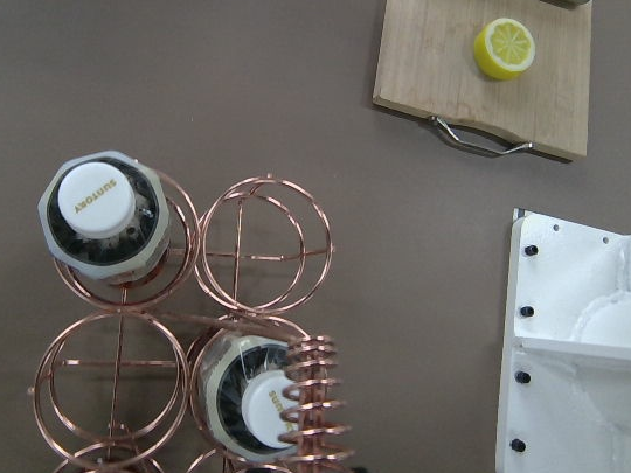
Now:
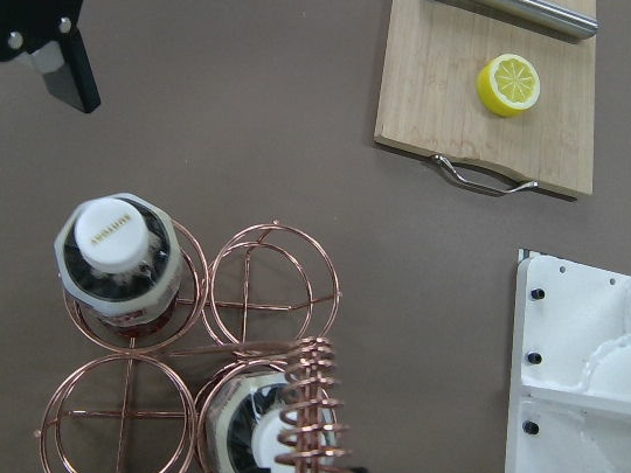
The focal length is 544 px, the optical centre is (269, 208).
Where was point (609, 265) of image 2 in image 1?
[603, 225]
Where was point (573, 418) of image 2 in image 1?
[564, 369]
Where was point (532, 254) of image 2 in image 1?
[526, 213]
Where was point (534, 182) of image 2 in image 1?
[529, 144]
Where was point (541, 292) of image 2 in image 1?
[534, 249]
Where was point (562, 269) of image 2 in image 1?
[556, 227]
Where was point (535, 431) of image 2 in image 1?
[527, 380]
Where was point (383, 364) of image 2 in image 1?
[380, 315]
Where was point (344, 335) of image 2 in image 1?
[338, 288]
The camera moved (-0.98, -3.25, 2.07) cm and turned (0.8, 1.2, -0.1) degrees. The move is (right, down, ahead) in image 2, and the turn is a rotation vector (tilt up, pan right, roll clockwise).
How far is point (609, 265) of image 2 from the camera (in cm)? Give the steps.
Match in image 1: (603, 225)
Lens distortion: small
Without the rotation = (603, 225) rotated by (-0.8, -1.2, 0.1) degrees = (588, 233)
Parallax in y = 233 − 265 = -32 px
Pixels from centre = 233 − 208 = 25 px
Depth = (focal length × move down − pixels from centre × move ahead) ÷ parallax = (544 × (-3.25) − 25 × 2.07) ÷ (-32) = (-1768 − 51.75) ÷ (-32) = -1819.75 ÷ (-32) = 56.9 cm
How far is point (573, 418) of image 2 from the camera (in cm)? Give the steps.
Match in image 1: (564, 369)
Lens distortion: small
Without the rotation = (564, 369) rotated by (-0.8, -1.2, 0.1) degrees = (550, 376)
Parallax in y = 376 − 418 = -42 px
Pixels from centre = 376 − 208 = 168 px
Depth = (focal length × move down − pixels from centre × move ahead) ÷ parallax = (544 × (-3.25) − 168 × 2.07) ÷ (-42) = (-1768 − 347.76) ÷ (-42) = -2115.76 ÷ (-42) = 50.4 cm
